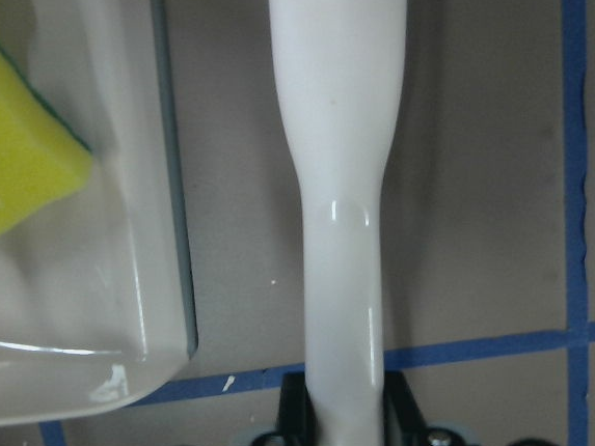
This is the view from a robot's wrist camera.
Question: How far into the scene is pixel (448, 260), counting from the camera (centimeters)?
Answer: 20 cm

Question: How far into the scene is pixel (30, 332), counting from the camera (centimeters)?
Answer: 20 cm

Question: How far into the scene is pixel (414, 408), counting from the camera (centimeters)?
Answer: 13 cm

